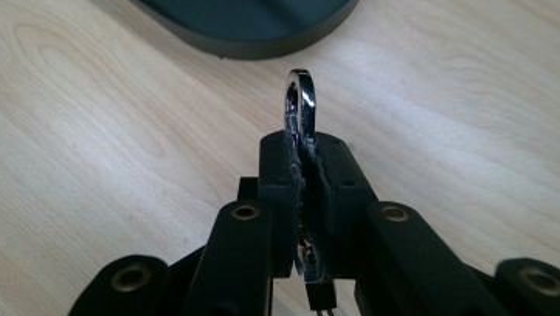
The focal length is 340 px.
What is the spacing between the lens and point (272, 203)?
3.11 inches

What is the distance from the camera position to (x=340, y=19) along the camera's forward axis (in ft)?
0.63

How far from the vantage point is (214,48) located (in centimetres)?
18.7

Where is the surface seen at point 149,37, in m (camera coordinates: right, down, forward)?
(-0.080, -0.073, 0.201)

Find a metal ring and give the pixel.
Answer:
[301, 103]

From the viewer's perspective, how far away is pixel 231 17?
20.0 centimetres

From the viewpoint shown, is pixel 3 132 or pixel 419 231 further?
pixel 3 132

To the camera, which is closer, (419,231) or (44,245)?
(419,231)

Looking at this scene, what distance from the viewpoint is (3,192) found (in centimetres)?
19.6

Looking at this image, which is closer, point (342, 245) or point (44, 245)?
point (342, 245)

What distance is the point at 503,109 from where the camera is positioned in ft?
0.65

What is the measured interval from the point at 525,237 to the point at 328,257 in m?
0.17

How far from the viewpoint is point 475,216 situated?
0.642 feet

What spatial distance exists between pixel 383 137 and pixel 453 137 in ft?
0.13

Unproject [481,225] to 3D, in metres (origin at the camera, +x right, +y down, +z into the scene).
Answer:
(0.115, 0.038, 0.195)

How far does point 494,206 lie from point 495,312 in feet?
0.57

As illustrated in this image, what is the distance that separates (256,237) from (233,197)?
13.3 cm

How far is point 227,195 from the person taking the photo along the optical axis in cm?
19.6

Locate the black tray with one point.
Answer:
[255,10]
